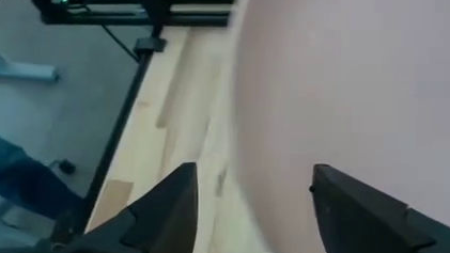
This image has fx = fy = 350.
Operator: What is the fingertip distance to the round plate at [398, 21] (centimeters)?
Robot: That's about 10.9 cm.
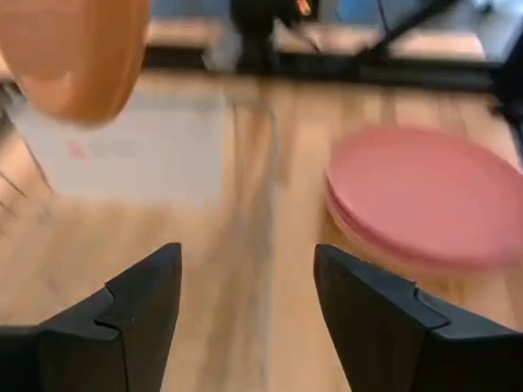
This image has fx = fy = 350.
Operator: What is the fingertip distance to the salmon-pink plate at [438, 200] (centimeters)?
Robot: That's about 33.0 cm.
